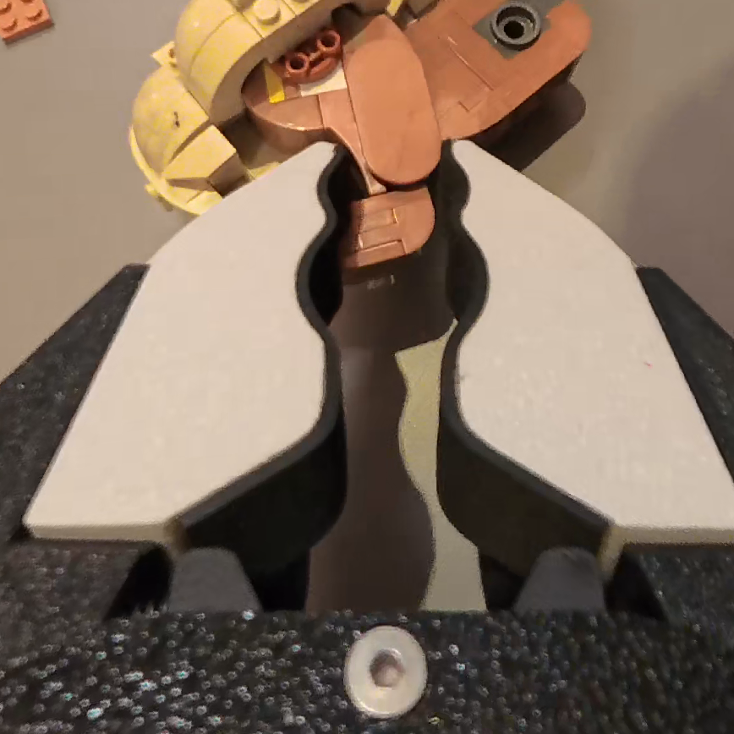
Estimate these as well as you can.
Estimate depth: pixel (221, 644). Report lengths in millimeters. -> I'd say 57 millimeters.
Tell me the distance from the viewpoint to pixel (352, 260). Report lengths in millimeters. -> Pixel (352, 260) sits about 129 millimeters away.
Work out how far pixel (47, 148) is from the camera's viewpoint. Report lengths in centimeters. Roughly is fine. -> Looks like 19 centimeters.
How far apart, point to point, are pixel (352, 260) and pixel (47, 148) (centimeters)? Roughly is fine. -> It comes to 12 centimeters.
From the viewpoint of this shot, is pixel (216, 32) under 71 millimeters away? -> No.
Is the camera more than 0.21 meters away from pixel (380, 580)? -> No.
